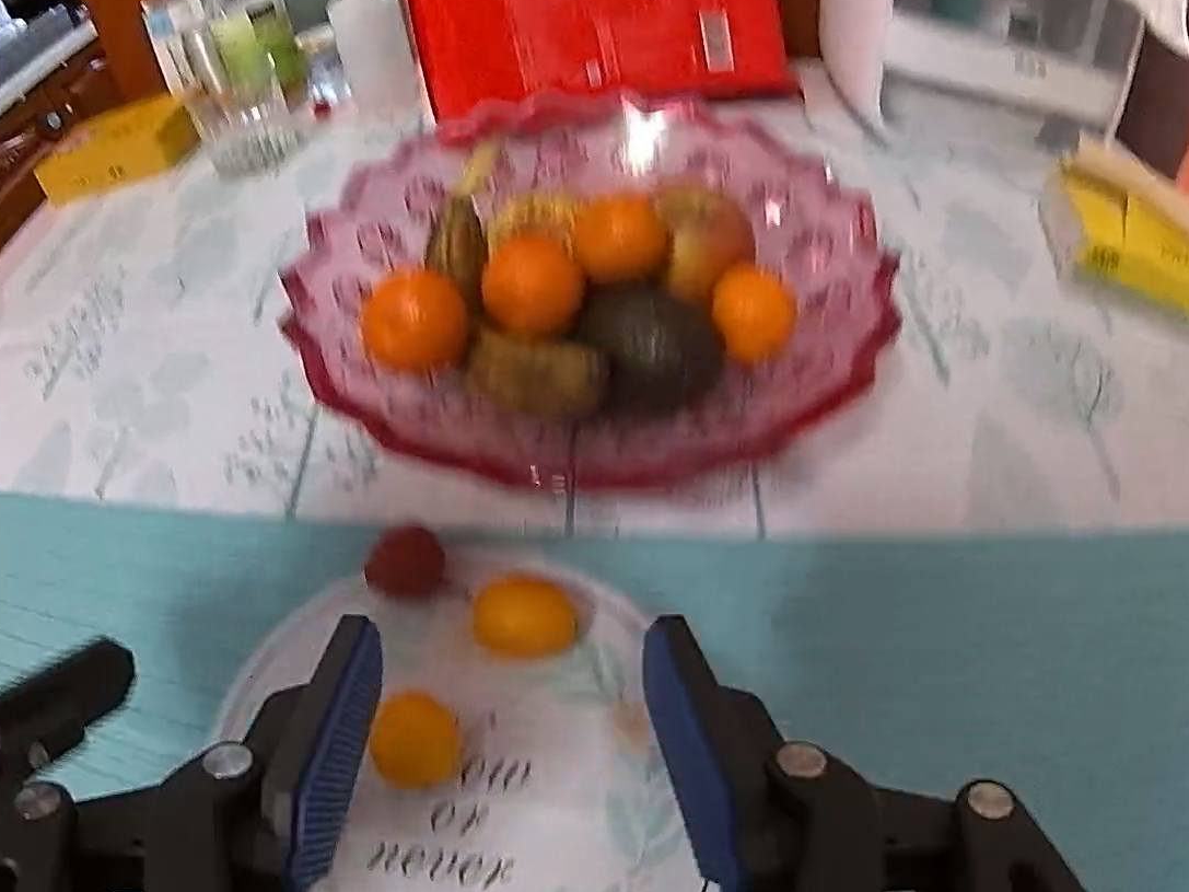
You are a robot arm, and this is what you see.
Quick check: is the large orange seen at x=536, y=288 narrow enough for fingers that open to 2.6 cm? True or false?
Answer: False.
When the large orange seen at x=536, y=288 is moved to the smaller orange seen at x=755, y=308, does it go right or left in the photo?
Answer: Right.
